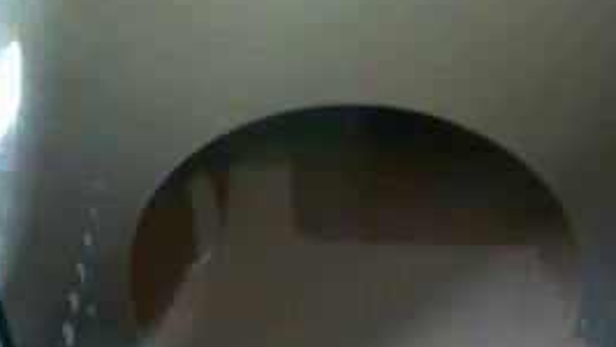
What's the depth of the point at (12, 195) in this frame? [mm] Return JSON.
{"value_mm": 75}
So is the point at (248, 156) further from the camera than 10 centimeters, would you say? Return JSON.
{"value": false}
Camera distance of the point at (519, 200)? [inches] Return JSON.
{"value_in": 2.8}
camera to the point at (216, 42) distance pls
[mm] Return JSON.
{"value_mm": 66}
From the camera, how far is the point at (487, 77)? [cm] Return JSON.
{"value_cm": 6.5}
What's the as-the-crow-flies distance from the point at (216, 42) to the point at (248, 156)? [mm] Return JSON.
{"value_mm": 11}
